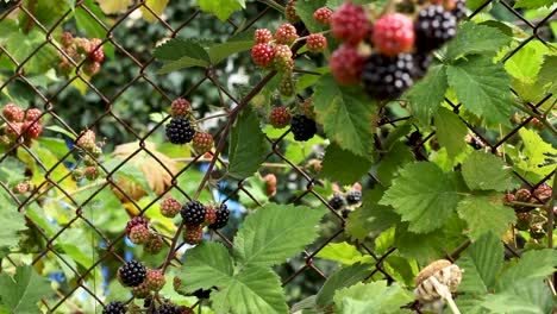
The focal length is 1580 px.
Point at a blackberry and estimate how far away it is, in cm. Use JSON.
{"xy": [388, 75], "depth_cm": 62.4}
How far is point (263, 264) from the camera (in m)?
0.887
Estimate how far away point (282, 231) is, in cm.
88.8
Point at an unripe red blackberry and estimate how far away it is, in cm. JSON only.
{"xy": [393, 35], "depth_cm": 60.3}
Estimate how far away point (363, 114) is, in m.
0.822
